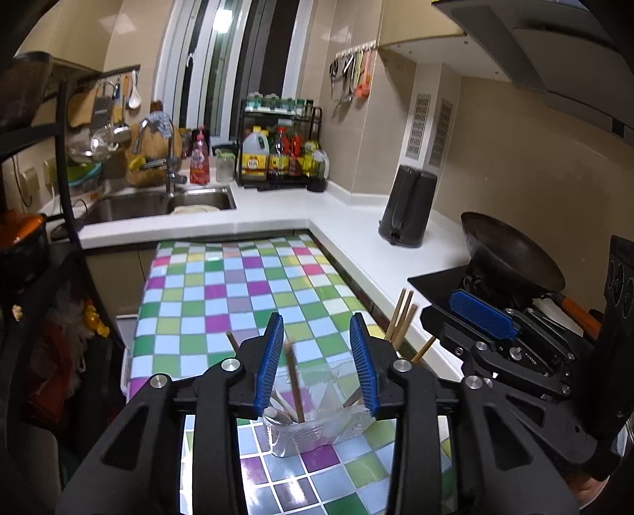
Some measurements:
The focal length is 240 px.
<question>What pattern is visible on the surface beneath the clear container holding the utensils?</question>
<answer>Multicoloured checkered squares</answer>
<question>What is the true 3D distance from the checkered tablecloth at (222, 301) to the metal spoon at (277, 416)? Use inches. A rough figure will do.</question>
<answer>~14 inches</answer>
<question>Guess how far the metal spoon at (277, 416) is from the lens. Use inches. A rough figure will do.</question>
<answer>~7 inches</answer>
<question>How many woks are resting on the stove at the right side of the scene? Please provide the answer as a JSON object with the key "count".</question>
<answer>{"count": 1}</answer>
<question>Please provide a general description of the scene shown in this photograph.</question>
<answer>The photograph shows a domestic kitchen with a sink beneath a window, a white countertop and a stove on the right. Bottles stand on a black rack in the corner, and cooking utensils hang on the walls. In the foreground, black gripper fingers with blue pads are positioned around a clear container holding chopsticks and other utensils.</answer>
